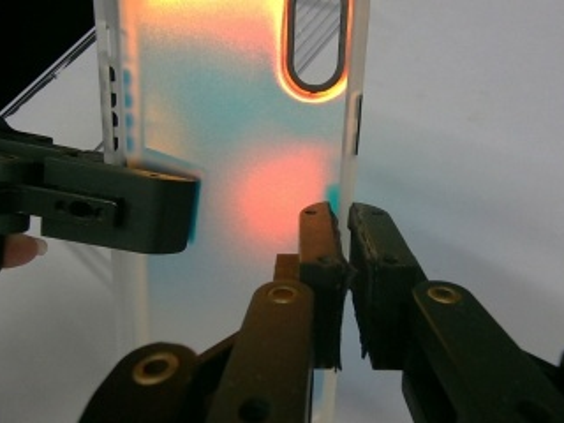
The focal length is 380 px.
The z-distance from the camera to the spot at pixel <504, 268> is 17.2 cm.
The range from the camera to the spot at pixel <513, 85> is 21.6 cm.
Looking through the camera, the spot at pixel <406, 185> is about 20.9 cm away.
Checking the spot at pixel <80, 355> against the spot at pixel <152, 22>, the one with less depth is the spot at pixel <152, 22>.
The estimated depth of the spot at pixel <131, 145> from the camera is 12.7 cm.
